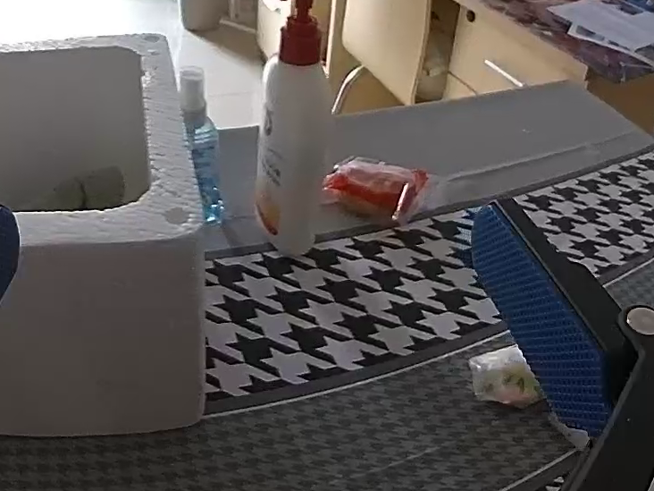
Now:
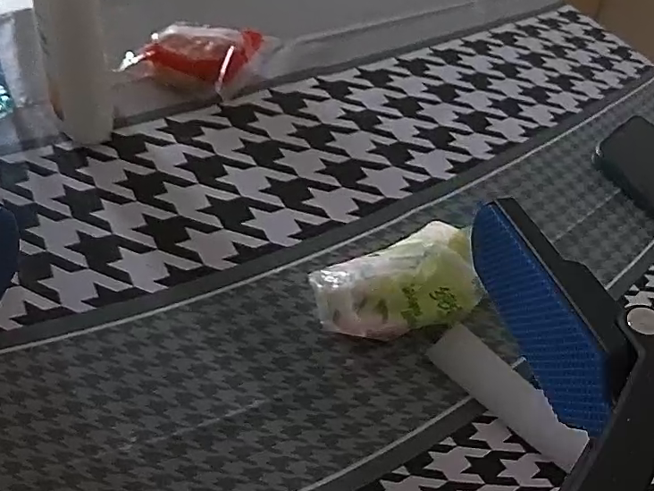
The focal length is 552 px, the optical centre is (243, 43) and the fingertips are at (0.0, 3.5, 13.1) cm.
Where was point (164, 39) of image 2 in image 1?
[349, 172]
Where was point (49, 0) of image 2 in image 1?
[293, 147]
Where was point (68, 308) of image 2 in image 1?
[286, 381]
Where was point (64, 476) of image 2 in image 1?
out of view
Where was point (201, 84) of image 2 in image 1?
[380, 211]
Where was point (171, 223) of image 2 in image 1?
[363, 319]
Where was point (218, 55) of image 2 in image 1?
[396, 189]
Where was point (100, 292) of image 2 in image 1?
[311, 369]
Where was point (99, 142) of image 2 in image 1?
[302, 254]
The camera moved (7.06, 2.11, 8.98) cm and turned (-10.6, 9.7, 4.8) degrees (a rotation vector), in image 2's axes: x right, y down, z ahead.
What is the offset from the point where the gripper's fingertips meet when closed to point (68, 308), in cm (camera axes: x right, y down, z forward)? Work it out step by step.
Same point in image 1: (286, 381)
Lens distortion: too large to triangulate
Estimated depth ~ 22.4 cm
Right of the camera ~ -8.1 cm
Down from the camera ~ 12.2 cm
Offset = (right, down, depth) - fingertips = (-8.1, 12.2, 22.4) - (0.0, 3.5, 13.1) = (-8.1, 8.7, 9.3) cm
Between the fingers? no
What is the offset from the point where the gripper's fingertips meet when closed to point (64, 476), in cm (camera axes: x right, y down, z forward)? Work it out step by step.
Same point in image 1: out of view, so can't triangulate
Estimated depth ~ 15.7 cm
Right of the camera ~ -7.0 cm
Down from the camera ~ 16.9 cm
Offset = (right, down, depth) - fingertips = (-7.0, 16.9, 15.7) - (0.0, 3.5, 13.1) = (-7.0, 13.4, 2.6) cm
Between the fingers? no
